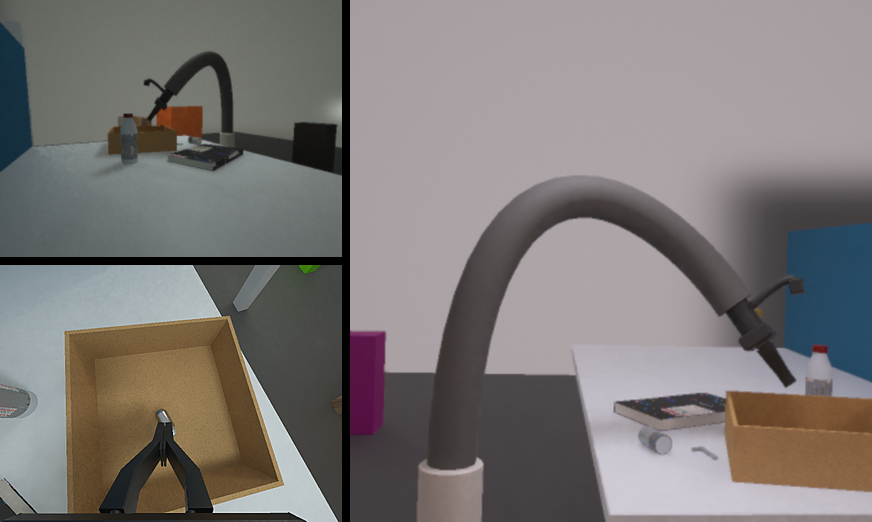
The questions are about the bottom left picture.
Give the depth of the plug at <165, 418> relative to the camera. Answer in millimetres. 237
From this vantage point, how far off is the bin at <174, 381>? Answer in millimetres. 279
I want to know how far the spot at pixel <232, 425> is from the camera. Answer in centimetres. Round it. 27
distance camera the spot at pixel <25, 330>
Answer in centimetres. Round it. 28
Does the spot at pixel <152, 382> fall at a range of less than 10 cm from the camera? No.
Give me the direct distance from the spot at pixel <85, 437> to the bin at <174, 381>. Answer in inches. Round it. 7
